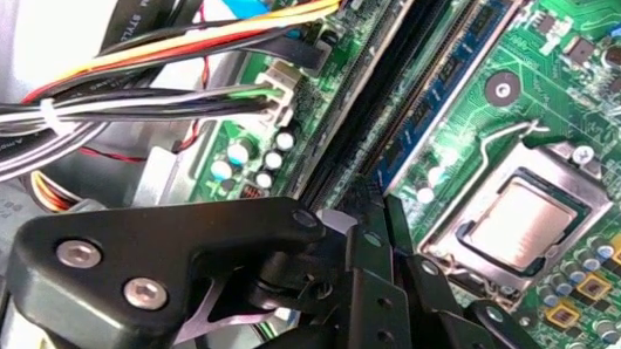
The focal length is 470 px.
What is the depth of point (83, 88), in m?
0.12
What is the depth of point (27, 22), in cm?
17.6
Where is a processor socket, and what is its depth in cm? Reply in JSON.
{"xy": [537, 204], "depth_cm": 17.4}
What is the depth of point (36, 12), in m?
0.17
